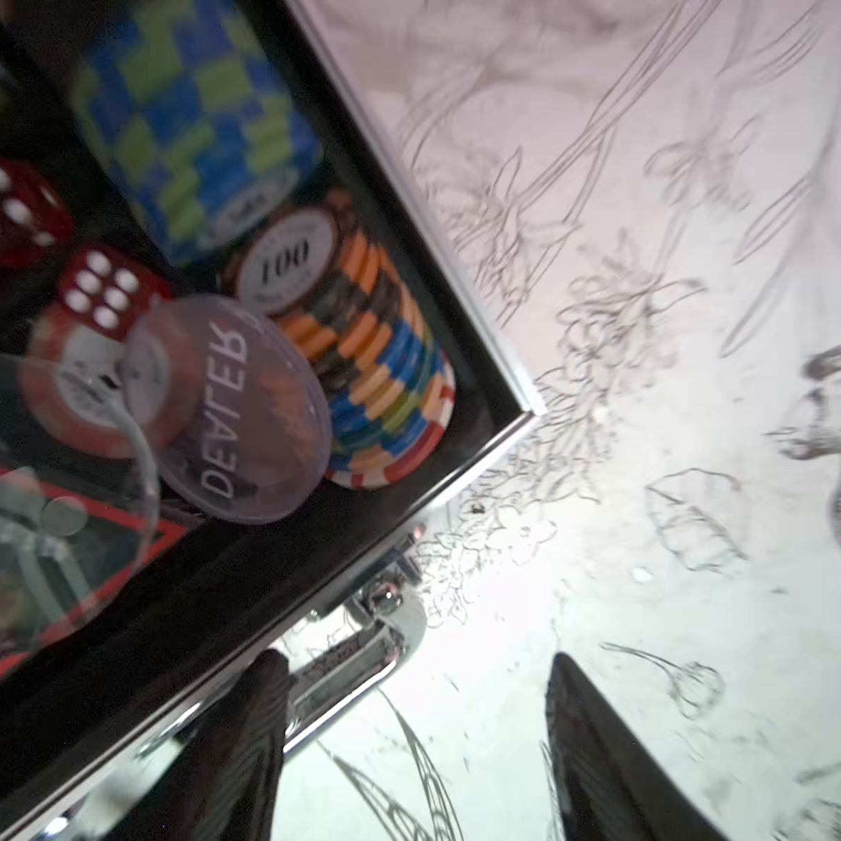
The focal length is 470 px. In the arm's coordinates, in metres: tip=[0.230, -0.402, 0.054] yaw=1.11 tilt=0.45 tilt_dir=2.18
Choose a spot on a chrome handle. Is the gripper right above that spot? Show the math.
Chrome handle: pixel (364, 656)
Going straight down, the gripper lands at: (384, 583)
Offset right in the image ≈ -0.006 m
Offset up in the image ≈ -0.022 m
Image right, in the arm's axes = (cos(yaw), sin(yaw)) = (cos(1.11), sin(1.11)) = (0.445, 0.896)
Image up, in the arm's axes = (-sin(yaw), cos(yaw)) = (-0.896, 0.445)
Move = offset right × image right + offset up × image up = -0.006 × (0.445, 0.896) + (-0.022) × (-0.896, 0.445) = (0.017, -0.015) m
Goal = tip + move = (0.230, -0.402) + (0.017, -0.015) = (0.247, -0.417) m
Distance to move = √(0.017² + (-0.015)²) = 0.023 m
Lined up (within 0.02 m)? 0.023 ≥ 0.02, so no
